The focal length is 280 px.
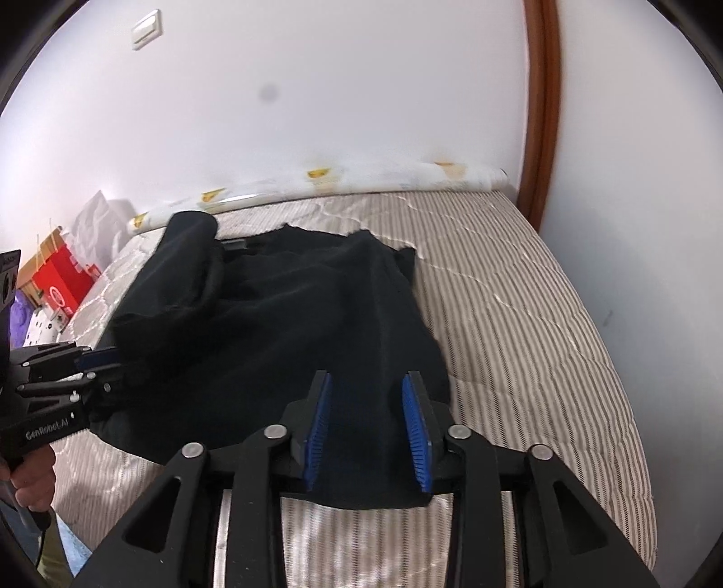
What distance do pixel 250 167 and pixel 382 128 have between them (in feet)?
0.919

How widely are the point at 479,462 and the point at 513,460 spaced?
0.012 metres

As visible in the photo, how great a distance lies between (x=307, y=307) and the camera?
0.223 meters

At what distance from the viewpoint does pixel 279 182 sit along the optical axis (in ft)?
1.607

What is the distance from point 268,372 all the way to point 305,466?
13.5 cm

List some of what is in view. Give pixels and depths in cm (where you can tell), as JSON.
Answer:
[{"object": "red box", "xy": [63, 276]}, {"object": "rolled white patterned sheet", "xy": [316, 181], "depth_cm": 47.6}]

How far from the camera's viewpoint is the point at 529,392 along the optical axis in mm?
202

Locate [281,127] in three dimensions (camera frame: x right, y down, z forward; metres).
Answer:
(-0.168, -0.345, 0.450)

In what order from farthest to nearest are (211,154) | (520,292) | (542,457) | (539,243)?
(211,154), (539,243), (520,292), (542,457)

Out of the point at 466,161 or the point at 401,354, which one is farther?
the point at 466,161

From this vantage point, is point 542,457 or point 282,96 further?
point 282,96

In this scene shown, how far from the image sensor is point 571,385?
0.198 metres

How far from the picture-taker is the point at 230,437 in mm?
155

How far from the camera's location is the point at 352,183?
18.68 inches

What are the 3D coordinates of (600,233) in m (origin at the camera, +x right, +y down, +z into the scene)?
(0.383, -0.116, 0.330)

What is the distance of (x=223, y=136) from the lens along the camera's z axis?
1.470ft

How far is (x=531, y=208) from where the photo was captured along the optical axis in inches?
19.99

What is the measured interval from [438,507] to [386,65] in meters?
0.612
